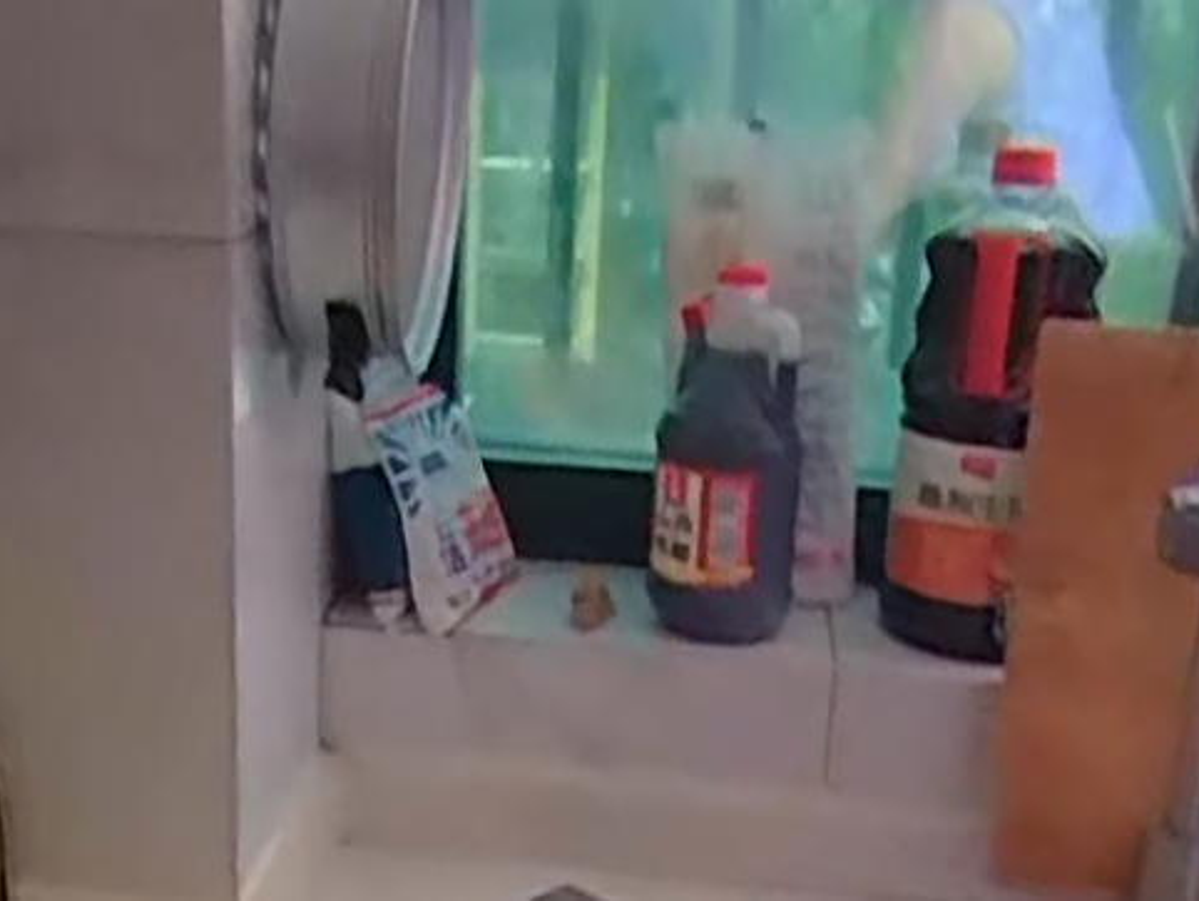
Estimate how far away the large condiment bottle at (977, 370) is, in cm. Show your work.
Endpoints: (1039, 141), (941, 654)
Actual size ≈ 29.4 cm
Apparent size = √((1039 − 941)² + (654 − 141)²) = 522 px
Focal length ≈ 1710 px
Distance from the camera = focal length × actual size ÷ apparent size = 1710 × 29.4 ÷ 522 = 96.3 cm
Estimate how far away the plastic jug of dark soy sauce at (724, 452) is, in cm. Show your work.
Endpoints: (741, 263), (714, 644)
Actual size ≈ 22.1 cm
Apparent size = √((741 − 714)² + (644 − 263)²) = 382 px
Distance from the camera = focal length × actual size ÷ apparent size = 1710 × 22.1 ÷ 382 = 98.9 cm
